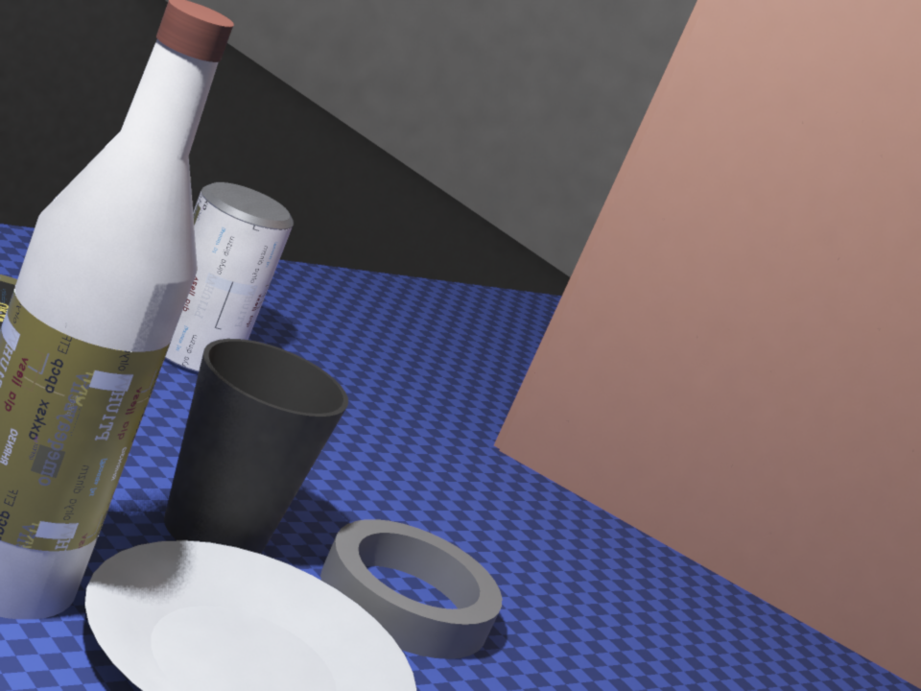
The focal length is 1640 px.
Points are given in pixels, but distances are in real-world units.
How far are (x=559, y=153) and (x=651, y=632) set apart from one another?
12.557 ft

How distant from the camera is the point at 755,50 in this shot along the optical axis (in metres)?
1.11

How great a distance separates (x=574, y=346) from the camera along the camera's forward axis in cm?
119.1

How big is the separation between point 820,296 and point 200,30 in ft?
1.81

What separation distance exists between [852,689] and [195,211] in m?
0.55

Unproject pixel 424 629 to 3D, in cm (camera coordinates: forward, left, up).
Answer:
(90.4, 2.0, -15.6)

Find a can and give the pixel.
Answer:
[228, 268]

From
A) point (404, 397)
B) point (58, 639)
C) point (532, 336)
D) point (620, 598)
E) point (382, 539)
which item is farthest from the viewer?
point (532, 336)

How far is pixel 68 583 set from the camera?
0.80 metres

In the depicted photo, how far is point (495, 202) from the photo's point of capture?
496.0cm

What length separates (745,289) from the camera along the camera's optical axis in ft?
3.73

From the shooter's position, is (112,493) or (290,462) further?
(290,462)

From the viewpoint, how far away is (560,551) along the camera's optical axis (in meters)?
1.11

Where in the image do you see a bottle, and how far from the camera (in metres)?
(98, 321), 0.735 metres

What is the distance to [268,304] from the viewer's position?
4.304ft

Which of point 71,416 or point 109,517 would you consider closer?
point 71,416

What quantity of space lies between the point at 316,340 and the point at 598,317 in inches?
9.29

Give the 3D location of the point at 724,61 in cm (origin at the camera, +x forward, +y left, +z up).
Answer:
(111.6, -18.0, 19.3)

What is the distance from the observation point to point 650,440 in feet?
3.88
